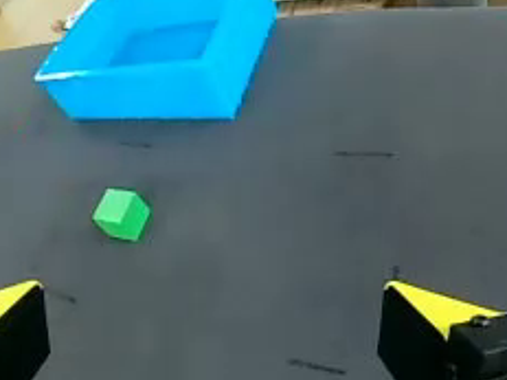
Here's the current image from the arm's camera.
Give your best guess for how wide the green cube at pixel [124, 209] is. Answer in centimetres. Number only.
4.3
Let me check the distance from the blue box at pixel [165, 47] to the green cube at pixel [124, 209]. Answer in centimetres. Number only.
24.7
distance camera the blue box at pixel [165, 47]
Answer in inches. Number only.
21.4
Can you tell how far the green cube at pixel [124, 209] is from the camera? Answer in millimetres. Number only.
354
